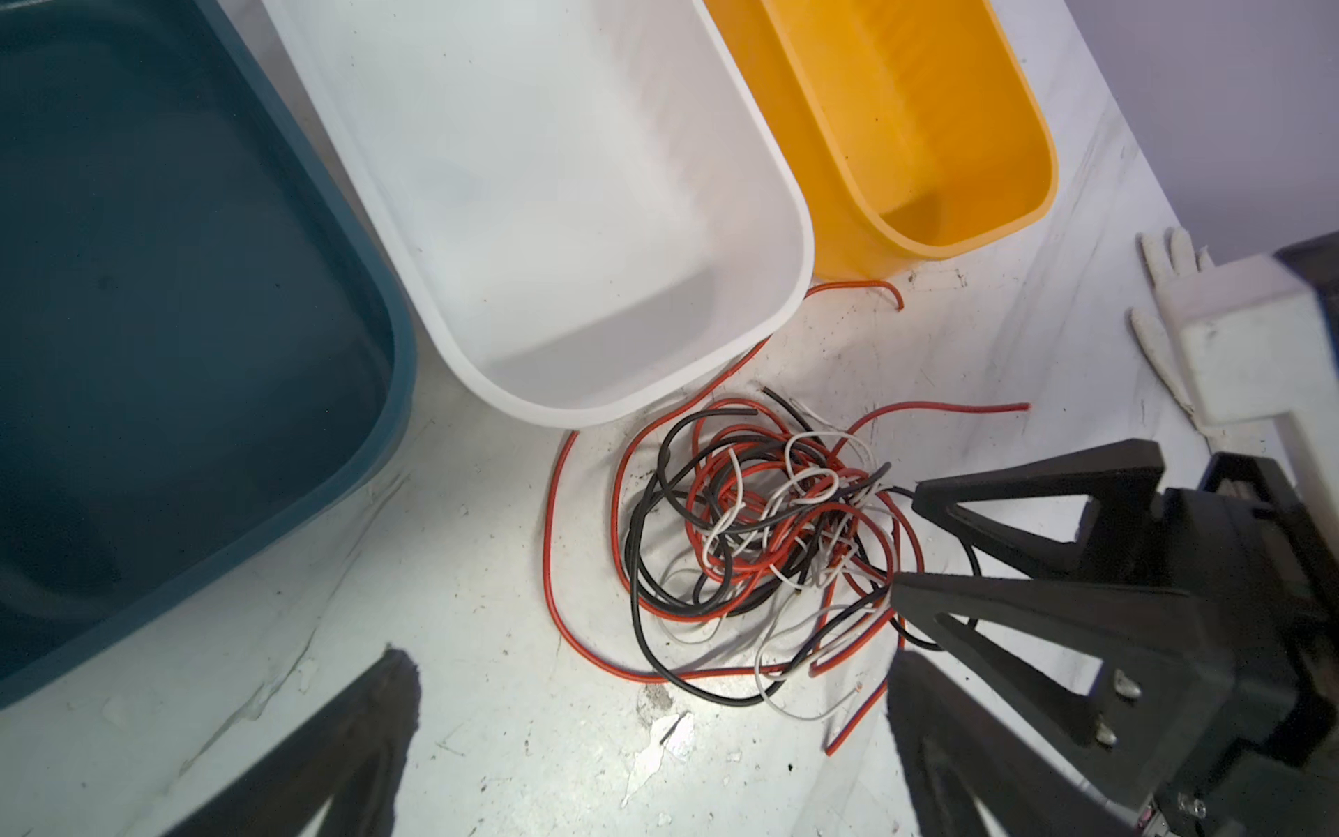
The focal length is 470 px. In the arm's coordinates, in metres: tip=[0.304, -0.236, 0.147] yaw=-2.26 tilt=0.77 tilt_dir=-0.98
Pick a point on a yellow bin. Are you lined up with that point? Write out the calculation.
Yellow bin: at (890, 88)
Where the gripper would land if it went straight down: (575, 611)
Gap right in the image ≈ 0.204 m
Gap up in the image ≈ 0.316 m
Image right, in the arm's axes = (cos(yaw), sin(yaw)) = (cos(-2.26), sin(-2.26)) = (-0.636, -0.772)
Image up, in the arm's axes = (-sin(yaw), cos(yaw)) = (0.772, -0.636)
Move = gap right × image right + gap up × image up = 0.204 × (-0.636, -0.772) + 0.316 × (0.772, -0.636) = (0.114, -0.358) m
Goal = tip + move = (0.304, -0.236) + (0.114, -0.358) = (0.418, -0.594) m
Length of the move = √(0.114² + (-0.358)²) = 0.376 m
Lined up (within 0.02 m)? 0.376 ≥ 0.02, so no
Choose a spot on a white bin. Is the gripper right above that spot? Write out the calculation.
White bin: at (574, 181)
Where the gripper would land if it went straight down: (575, 611)
Gap right in the image ≈ -0.011 m
Gap up in the image ≈ 0.197 m
Image right, in the arm's axes = (cos(yaw), sin(yaw)) = (cos(-2.26), sin(-2.26)) = (-0.636, -0.772)
Image up, in the arm's axes = (-sin(yaw), cos(yaw)) = (0.772, -0.636)
Move = gap right × image right + gap up × image up = -0.011 × (-0.636, -0.772) + 0.197 × (0.772, -0.636) = (0.159, -0.117) m
Goal = tip + move = (0.304, -0.236) + (0.159, -0.117) = (0.463, -0.353) m
Length of the move = √(0.159² + (-0.117)²) = 0.197 m
Lined up (within 0.02 m)? 0.197 ≥ 0.02, so no
